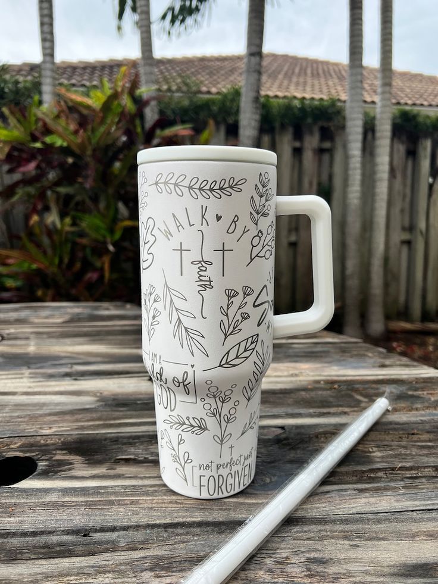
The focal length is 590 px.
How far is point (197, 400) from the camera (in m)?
0.44
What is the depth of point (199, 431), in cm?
44.8
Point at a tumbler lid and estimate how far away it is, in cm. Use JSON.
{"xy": [207, 154], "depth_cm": 41.5}
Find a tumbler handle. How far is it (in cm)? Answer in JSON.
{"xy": [318, 264], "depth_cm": 47.9}
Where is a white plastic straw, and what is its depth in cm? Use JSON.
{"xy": [282, 504], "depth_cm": 40.4}
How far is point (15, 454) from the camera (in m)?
0.49
